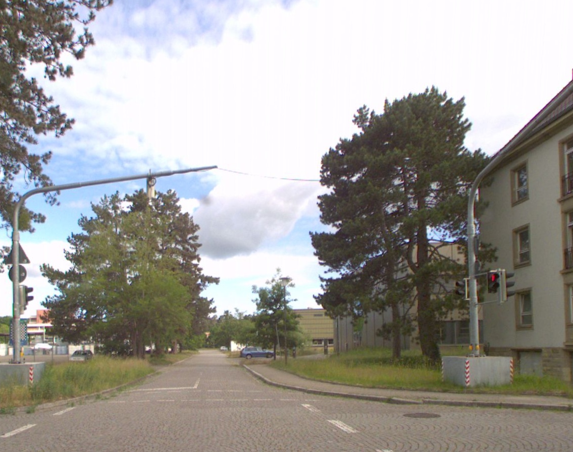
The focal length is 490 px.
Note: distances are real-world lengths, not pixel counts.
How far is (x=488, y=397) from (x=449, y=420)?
4.60m

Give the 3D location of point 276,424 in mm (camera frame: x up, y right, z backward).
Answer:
(-3663, -195, -8884)

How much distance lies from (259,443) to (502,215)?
28969mm

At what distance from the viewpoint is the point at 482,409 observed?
11538mm

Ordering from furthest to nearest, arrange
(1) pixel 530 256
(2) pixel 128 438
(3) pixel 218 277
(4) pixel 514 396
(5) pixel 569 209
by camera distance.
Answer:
(3) pixel 218 277
(1) pixel 530 256
(5) pixel 569 209
(4) pixel 514 396
(2) pixel 128 438

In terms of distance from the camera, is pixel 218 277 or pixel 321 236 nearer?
pixel 321 236

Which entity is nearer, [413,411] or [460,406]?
[413,411]

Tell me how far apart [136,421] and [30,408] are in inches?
147

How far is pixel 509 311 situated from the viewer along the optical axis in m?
31.1

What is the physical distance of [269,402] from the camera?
491 inches

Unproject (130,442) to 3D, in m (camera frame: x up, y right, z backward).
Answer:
(-3.29, -2.44, -6.89)

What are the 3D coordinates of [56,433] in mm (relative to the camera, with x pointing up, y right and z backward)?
(-3538, -4078, -7616)

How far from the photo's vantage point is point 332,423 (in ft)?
29.5

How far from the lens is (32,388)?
1153cm

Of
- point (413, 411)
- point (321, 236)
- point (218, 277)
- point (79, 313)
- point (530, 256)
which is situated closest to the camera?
point (413, 411)

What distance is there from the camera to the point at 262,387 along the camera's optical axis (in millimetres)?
17651

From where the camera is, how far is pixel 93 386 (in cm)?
1504

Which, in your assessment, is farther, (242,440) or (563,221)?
(563,221)

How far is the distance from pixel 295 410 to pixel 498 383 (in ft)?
24.0

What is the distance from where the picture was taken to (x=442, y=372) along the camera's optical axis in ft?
53.7

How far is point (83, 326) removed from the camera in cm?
4653

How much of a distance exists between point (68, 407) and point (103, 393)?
3.51m

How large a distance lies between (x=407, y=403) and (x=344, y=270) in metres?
21.8
